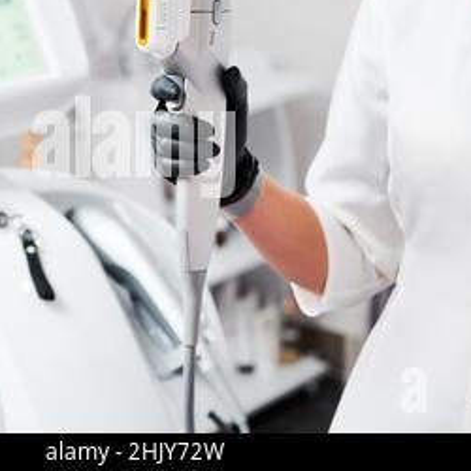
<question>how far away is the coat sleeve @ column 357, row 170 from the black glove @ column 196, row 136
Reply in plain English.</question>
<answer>About 0.19 meters.</answer>
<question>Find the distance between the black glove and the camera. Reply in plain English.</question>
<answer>The depth is 1.56 meters.</answer>
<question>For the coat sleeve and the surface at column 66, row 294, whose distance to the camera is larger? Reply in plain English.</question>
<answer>Probably the surface at column 66, row 294.</answer>
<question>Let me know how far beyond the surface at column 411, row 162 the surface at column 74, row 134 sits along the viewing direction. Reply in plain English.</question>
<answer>I'd say 0.75 meters.</answer>
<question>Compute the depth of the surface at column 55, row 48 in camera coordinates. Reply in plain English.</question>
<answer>The camera is 2.01 meters from the surface at column 55, row 48.</answer>
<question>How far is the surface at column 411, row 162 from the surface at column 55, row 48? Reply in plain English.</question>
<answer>I get 0.59 meters.</answer>
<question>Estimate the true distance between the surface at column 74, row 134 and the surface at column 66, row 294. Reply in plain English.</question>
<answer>Close to 0.35 meters.</answer>
